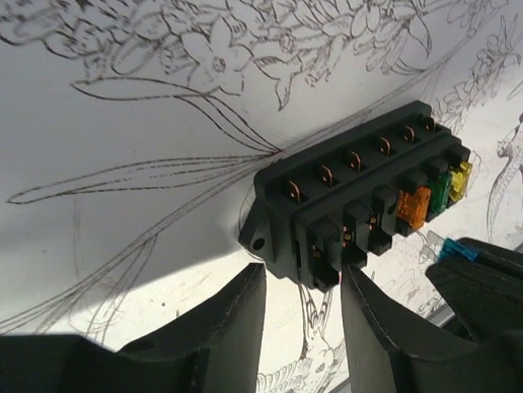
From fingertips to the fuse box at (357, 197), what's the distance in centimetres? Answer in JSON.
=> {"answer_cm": 3.7}
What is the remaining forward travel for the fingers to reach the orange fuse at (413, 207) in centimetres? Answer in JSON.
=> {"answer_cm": 2.7}
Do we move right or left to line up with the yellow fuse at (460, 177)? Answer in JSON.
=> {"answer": "right"}
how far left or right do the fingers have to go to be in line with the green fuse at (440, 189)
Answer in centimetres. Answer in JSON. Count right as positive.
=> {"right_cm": 6.3}
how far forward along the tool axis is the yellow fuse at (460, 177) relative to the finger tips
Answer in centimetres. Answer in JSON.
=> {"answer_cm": 4.7}
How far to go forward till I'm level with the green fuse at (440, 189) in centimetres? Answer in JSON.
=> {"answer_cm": 3.8}
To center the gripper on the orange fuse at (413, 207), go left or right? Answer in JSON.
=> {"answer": "right"}
